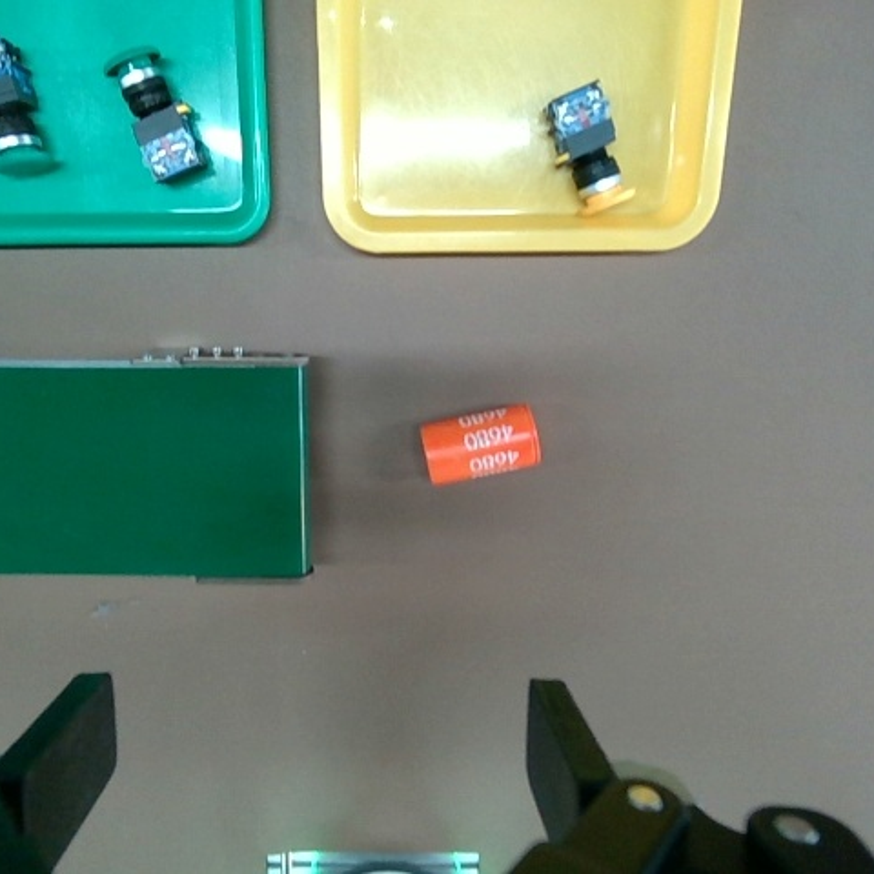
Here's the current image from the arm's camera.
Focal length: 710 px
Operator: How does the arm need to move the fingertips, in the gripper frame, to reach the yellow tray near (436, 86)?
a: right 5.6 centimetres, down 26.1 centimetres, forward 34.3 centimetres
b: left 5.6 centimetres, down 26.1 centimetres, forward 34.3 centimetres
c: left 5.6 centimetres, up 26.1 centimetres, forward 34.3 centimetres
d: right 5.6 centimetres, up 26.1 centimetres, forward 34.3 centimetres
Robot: d: right 5.6 centimetres, up 26.1 centimetres, forward 34.3 centimetres
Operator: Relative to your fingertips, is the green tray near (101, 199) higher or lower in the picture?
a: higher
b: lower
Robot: a: higher
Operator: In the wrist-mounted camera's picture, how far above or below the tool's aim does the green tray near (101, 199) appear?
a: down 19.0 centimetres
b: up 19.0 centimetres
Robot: b: up 19.0 centimetres
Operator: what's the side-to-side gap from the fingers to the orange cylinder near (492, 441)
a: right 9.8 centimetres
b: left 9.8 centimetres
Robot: a: right 9.8 centimetres
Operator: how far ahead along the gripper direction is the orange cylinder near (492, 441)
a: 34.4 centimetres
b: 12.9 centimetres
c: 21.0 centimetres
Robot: a: 34.4 centimetres
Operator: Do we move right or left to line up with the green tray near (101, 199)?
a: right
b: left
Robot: b: left
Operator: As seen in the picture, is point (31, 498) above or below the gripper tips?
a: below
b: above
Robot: b: above
